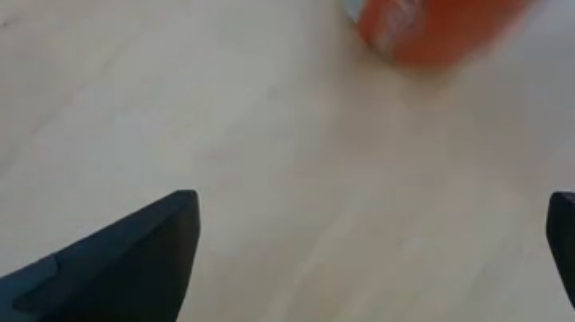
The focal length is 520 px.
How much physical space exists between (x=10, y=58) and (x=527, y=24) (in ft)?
0.611

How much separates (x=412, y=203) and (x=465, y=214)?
19 mm

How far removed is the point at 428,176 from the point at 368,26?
0.055 meters

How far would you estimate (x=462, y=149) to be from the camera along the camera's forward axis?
7.01 inches

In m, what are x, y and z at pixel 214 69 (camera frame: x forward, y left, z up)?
(0.182, 0.025, 0.032)

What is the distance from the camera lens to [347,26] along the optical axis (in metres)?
0.185

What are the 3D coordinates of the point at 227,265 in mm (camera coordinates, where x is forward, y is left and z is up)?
(171, 19, -33)

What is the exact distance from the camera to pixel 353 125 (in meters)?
0.179

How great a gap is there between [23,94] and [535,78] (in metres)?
0.181

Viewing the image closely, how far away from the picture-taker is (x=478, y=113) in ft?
0.591

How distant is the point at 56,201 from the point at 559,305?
0.557 feet

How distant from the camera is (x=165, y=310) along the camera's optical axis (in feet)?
0.308

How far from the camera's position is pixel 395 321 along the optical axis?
16.9 cm

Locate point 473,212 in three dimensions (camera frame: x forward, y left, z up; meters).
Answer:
(0.175, -0.064, -0.018)

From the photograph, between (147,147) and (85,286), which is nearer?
(85,286)

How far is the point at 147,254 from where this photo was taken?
85 mm

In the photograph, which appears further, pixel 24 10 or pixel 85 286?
pixel 24 10

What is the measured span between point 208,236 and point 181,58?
6.2 cm

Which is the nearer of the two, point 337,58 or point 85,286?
point 85,286

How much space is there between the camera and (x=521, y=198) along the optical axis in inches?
6.91

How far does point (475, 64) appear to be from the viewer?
183 millimetres
